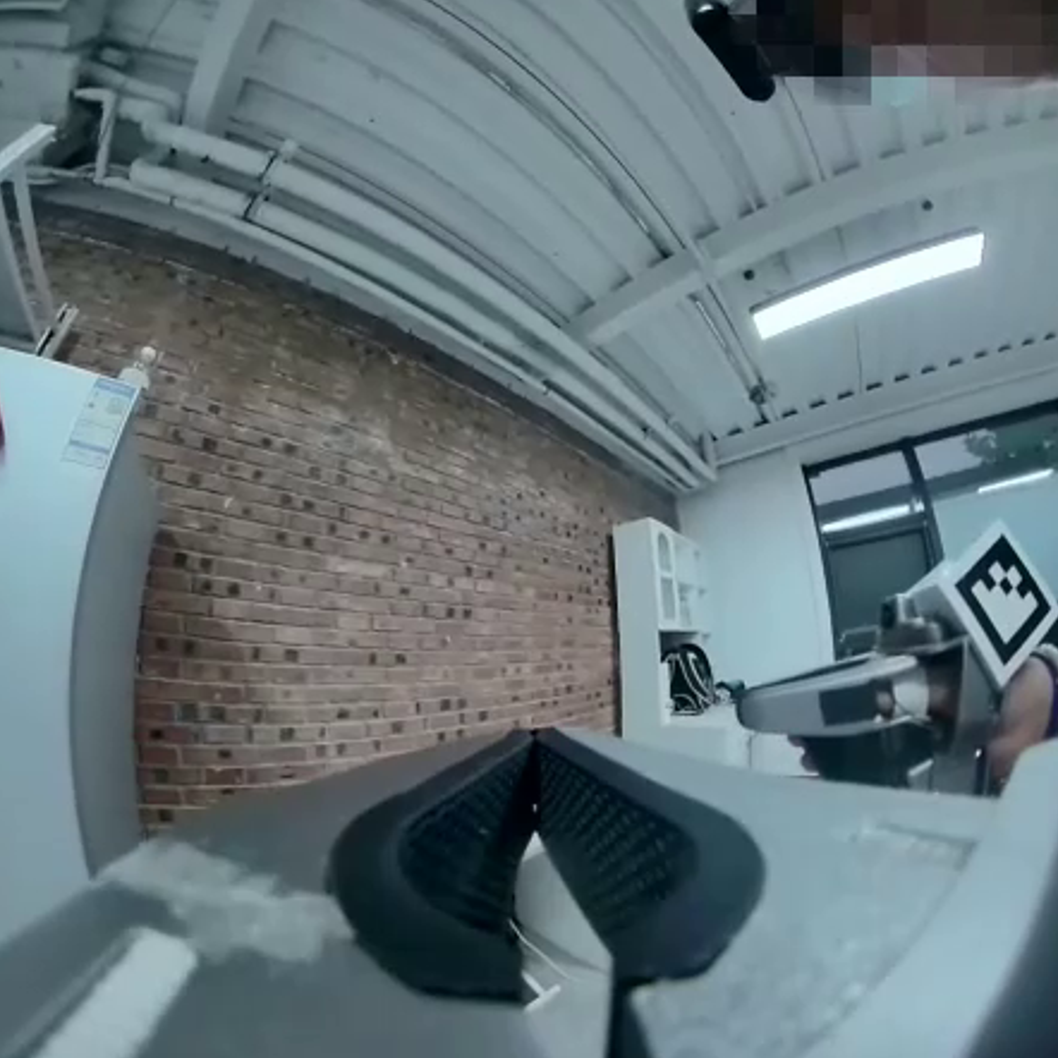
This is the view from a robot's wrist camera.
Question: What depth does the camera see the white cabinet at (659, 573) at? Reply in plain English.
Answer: From where the picture was taken, the white cabinet at (659, 573) is about 1913 millimeters away.

